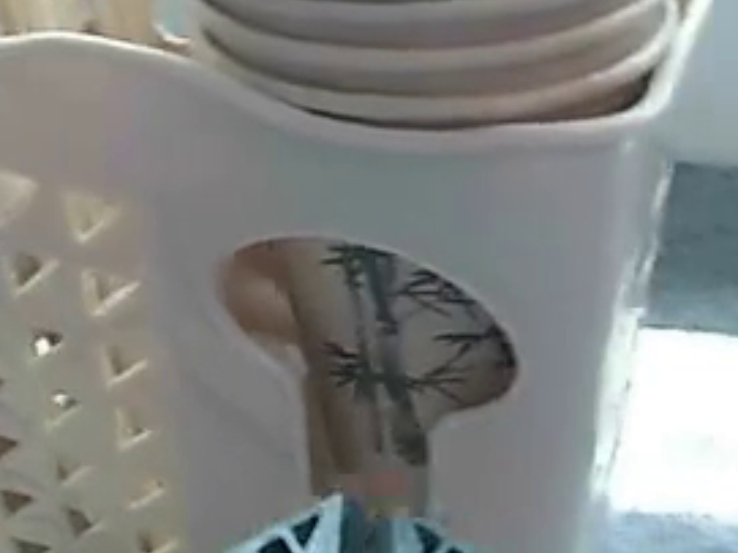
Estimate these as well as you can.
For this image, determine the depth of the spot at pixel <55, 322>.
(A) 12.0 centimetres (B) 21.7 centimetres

(B) 21.7 centimetres

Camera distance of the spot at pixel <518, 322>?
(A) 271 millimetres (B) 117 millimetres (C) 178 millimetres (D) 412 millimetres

(C) 178 millimetres

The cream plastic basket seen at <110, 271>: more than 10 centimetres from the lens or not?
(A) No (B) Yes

(B) Yes

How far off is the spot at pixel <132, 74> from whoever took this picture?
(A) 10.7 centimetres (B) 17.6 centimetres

(B) 17.6 centimetres

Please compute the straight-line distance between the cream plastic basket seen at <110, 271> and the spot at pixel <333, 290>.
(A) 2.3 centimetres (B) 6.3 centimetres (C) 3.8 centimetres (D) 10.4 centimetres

(C) 3.8 centimetres

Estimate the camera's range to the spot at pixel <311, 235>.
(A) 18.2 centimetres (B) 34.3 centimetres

(A) 18.2 centimetres

